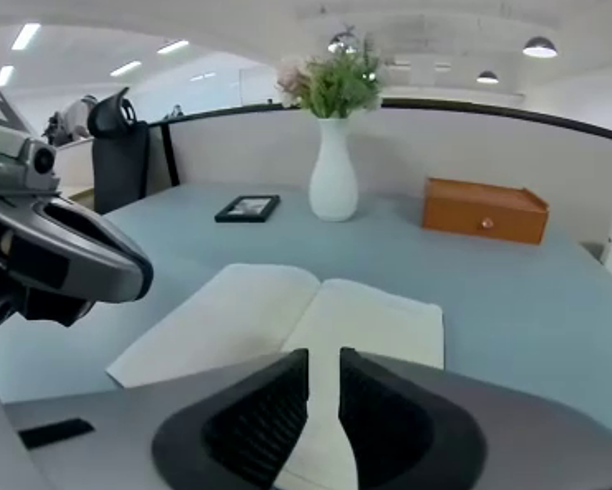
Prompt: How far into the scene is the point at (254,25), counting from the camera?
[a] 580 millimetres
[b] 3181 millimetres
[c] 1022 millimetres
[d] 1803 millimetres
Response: [b]

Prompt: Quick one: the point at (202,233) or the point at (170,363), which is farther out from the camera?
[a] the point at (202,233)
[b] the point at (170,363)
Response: [a]

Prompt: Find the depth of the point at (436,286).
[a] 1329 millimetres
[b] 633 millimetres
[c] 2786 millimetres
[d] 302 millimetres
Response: [d]

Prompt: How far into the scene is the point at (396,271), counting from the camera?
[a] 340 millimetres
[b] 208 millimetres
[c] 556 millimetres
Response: [a]

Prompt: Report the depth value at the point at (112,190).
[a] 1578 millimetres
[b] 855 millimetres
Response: [b]

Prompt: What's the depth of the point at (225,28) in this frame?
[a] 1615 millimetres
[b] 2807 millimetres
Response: [b]

